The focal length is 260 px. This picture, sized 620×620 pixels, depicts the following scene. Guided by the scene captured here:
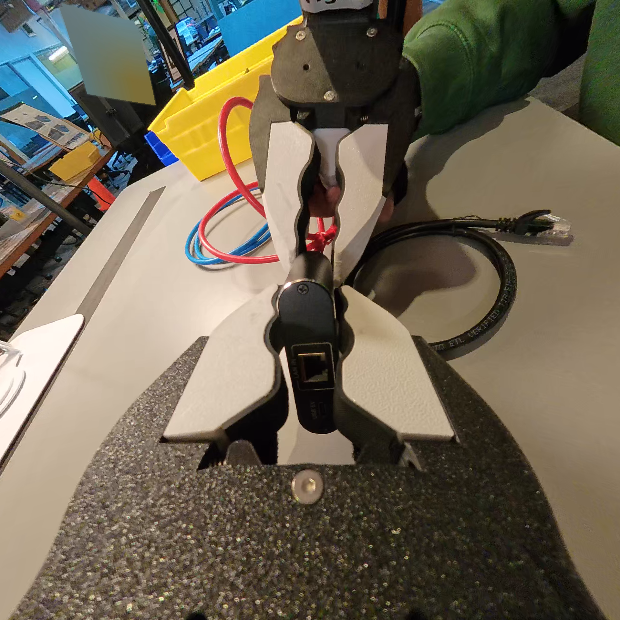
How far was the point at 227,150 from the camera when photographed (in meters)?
0.189

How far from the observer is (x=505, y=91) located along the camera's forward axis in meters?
0.255

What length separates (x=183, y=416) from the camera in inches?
2.61

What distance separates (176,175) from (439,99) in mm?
539

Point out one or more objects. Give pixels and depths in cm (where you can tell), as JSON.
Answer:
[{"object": "black switch", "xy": [307, 355], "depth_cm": 10.3}, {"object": "yellow bin", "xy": [208, 127], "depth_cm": 41.1}, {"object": "black cord", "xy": [508, 290]}, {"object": "blue cord", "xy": [189, 249]}]

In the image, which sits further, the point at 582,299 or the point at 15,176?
the point at 15,176

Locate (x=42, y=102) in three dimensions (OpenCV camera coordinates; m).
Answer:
(-5.104, -3.947, 4.956)

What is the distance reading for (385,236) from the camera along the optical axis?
0.224 m

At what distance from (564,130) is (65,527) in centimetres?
37.1

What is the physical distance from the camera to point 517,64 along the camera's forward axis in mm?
236

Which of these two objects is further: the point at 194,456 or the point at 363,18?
the point at 363,18

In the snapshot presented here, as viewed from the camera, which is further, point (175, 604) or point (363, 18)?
point (363, 18)

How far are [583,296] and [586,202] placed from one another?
0.081 meters

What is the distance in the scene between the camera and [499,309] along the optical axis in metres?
0.153

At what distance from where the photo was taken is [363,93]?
143mm

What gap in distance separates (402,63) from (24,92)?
7985mm

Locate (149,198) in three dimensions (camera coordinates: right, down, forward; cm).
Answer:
(-34.2, -23.7, 55.4)

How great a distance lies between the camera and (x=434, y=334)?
168mm
